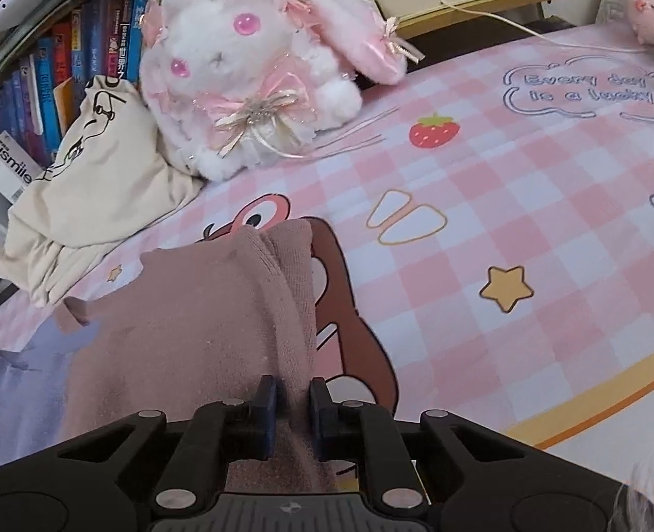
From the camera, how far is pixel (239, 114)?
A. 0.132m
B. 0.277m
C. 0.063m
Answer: B
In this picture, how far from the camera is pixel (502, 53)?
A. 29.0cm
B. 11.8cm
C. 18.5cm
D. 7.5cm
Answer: A
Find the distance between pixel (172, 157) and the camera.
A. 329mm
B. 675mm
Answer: A
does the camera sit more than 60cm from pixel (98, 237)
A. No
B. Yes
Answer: A
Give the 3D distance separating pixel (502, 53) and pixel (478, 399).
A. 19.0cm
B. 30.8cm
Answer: B
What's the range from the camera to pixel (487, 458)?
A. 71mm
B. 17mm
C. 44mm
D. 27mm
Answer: A
